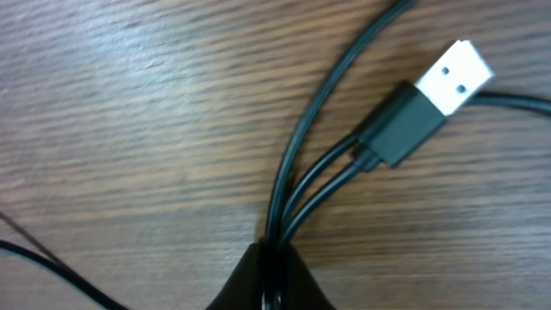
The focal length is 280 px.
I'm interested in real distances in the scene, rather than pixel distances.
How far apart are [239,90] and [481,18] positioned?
2.46 inches

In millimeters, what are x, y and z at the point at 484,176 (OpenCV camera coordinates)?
(59, 6, 77)

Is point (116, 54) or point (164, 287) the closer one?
point (116, 54)

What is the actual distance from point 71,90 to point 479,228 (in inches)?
5.24

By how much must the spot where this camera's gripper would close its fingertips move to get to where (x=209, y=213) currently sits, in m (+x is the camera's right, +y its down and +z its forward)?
(-0.021, -0.014, 0.001)

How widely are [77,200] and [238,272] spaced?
0.237 ft

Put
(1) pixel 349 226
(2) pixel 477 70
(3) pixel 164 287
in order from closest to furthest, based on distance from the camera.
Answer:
(2) pixel 477 70
(1) pixel 349 226
(3) pixel 164 287

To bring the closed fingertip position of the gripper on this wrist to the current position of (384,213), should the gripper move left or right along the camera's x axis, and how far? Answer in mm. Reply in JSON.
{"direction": "right", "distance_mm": 34}

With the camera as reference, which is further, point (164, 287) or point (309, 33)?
point (164, 287)

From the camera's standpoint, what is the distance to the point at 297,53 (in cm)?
7.5

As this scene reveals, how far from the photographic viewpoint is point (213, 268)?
0.103 meters

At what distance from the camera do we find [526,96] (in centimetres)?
6.9

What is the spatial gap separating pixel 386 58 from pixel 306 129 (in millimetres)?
28

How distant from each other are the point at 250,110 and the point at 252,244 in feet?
0.139

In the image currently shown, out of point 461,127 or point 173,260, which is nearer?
point 461,127

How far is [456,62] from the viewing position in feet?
0.226

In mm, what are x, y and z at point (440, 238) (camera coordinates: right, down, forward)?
(52, 26, 85)

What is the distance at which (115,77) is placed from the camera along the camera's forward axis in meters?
0.085

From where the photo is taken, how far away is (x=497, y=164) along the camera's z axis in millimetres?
76

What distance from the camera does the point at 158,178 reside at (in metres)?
0.094

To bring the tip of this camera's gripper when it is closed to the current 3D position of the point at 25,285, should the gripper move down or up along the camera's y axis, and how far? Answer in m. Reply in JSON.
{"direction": "down", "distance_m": 0.023}

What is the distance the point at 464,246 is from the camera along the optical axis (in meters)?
0.085

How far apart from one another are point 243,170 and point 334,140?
2.9 cm

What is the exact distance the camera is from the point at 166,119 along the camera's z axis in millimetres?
87

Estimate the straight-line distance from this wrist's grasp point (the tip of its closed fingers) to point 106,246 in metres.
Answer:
0.066

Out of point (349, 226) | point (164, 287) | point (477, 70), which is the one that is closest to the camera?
point (477, 70)

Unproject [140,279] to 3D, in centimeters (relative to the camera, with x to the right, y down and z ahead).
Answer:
(-5.3, 5.0, 11.1)
